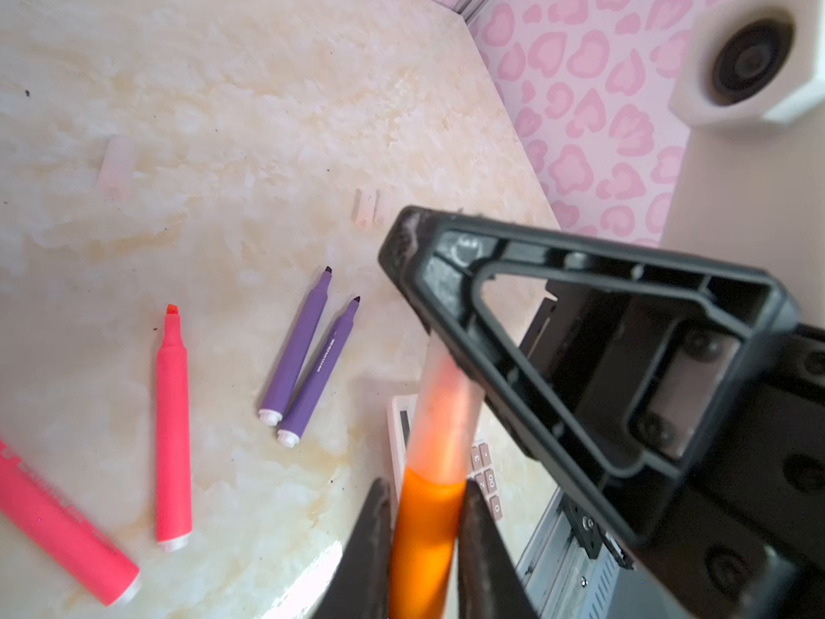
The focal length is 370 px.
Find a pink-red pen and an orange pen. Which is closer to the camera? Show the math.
Pink-red pen: pixel (172, 359), depth: about 21.2 cm
Orange pen: pixel (450, 434), depth: about 7.6 cm
Comparison: 7.6 < 21.2
Closer: orange pen
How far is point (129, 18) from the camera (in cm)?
27.5
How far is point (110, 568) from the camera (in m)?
0.17
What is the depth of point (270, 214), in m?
0.30
